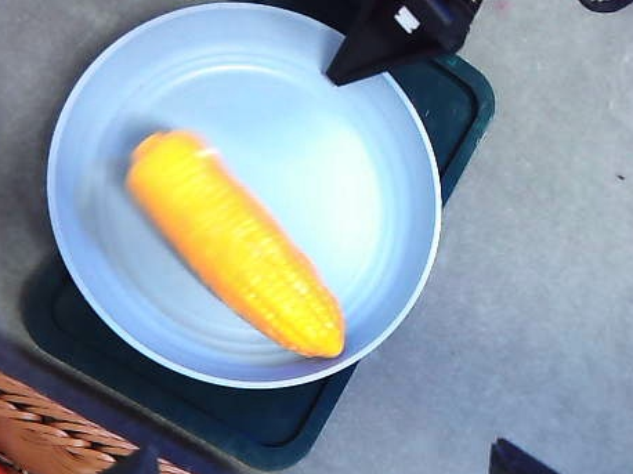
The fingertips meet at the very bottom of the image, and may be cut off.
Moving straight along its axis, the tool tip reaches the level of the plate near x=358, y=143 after 0.271m.
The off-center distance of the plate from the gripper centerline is 0.017m right.
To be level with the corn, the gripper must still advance 0.194m.
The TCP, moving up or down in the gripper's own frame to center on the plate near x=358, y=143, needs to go 0.034m up.
